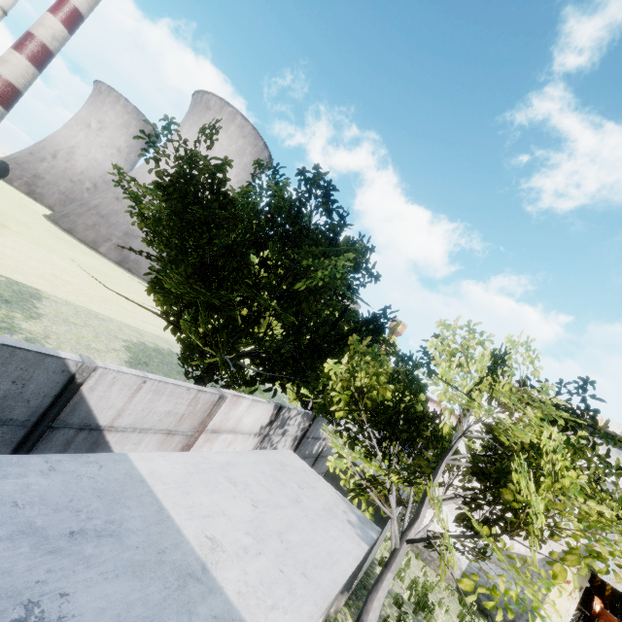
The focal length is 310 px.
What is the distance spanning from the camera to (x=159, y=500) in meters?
2.89

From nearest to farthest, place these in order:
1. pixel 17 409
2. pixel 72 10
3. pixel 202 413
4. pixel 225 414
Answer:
pixel 17 409 → pixel 202 413 → pixel 225 414 → pixel 72 10

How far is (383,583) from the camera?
6.55 metres

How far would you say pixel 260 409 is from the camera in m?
8.23

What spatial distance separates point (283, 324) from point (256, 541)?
220 inches

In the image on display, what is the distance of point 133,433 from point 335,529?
353 cm

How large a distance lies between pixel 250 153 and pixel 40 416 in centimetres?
8393

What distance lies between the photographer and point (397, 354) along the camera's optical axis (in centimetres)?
1684

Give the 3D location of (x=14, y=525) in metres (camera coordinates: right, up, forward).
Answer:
(-1.83, -1.32, 1.92)

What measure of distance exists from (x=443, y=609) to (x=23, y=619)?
15.8m

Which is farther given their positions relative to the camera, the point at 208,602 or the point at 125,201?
the point at 125,201

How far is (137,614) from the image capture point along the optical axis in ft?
6.15

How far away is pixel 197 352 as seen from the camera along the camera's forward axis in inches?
364

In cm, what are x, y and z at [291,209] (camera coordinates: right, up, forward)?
(-47, 238, 729)

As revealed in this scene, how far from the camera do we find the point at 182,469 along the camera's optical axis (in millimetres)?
3551

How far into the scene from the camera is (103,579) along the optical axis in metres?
1.94

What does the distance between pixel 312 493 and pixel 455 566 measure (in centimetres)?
237

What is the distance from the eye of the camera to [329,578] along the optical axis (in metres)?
3.33

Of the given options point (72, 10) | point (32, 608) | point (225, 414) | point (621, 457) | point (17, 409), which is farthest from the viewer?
point (72, 10)

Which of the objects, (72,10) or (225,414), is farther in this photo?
(72,10)

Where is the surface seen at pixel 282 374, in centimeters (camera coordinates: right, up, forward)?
(-81, -179, 877)

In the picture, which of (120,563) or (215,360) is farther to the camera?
(215,360)

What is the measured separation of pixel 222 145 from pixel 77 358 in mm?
81016
